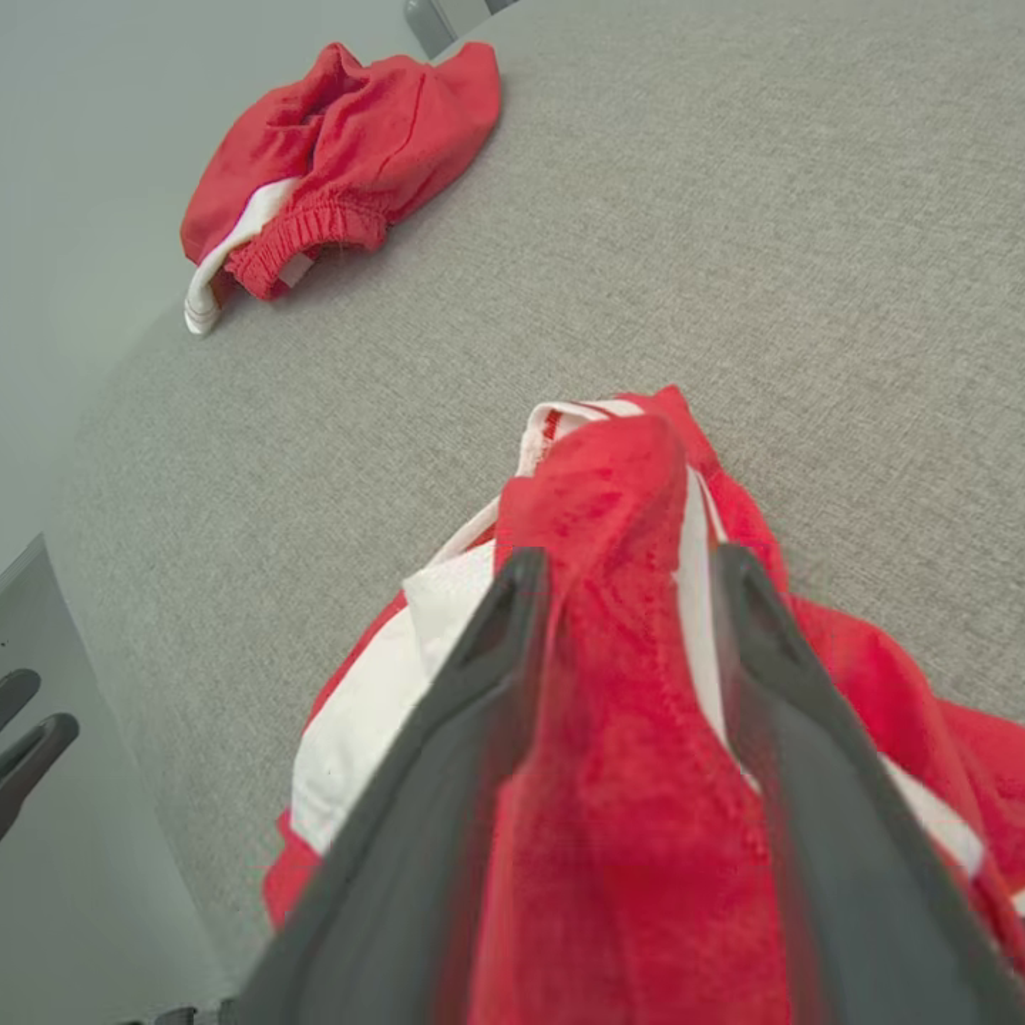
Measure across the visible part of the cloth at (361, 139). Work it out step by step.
Actual size ≈ 19.4 cm
Endpoints: (195, 269), (483, 44)
Apparent size = √((483 - 195)² + (269 - 44)²) = 365 px
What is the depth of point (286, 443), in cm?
29.8
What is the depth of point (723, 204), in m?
0.258
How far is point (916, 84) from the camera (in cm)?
25.7
